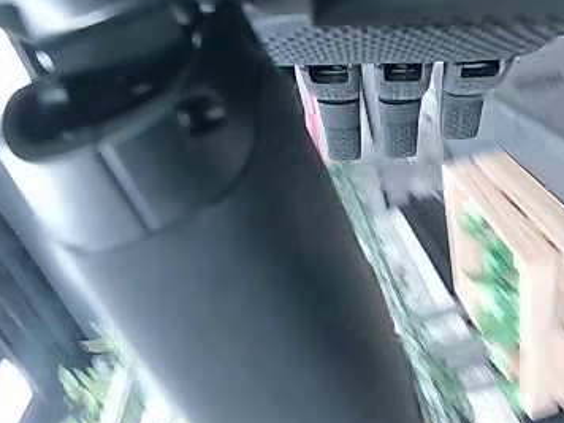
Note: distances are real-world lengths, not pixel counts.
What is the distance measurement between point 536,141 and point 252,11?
2.766 feet

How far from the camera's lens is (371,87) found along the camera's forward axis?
0.163 meters

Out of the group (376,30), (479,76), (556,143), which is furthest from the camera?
(556,143)

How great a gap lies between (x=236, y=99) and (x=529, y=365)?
0.919m

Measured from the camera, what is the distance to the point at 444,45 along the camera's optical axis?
0.090 meters

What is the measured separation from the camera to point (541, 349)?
78.6cm

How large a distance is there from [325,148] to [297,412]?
13.9cm

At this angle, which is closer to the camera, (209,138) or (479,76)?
(209,138)

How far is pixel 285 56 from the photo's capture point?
108mm

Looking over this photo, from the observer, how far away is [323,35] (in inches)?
3.69

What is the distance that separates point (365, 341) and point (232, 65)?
4.5cm

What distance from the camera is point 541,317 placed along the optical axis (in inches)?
29.18

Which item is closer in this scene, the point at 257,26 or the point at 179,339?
the point at 179,339

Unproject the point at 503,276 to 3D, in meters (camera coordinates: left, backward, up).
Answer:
(-0.409, -0.843, -0.118)

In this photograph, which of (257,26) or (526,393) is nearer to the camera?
(257,26)

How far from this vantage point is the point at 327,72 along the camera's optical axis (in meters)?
0.136

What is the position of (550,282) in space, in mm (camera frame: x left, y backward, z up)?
(-417, -699, -110)

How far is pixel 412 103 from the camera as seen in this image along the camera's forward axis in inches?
6.29

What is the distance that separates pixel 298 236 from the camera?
0.062 meters

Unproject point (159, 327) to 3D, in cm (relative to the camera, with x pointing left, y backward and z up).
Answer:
(1.5, -6.3, -1.4)

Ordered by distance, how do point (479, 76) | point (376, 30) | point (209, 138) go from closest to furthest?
point (209, 138), point (376, 30), point (479, 76)

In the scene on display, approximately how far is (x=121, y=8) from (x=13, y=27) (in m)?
0.012

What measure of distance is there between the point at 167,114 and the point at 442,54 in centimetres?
6.9
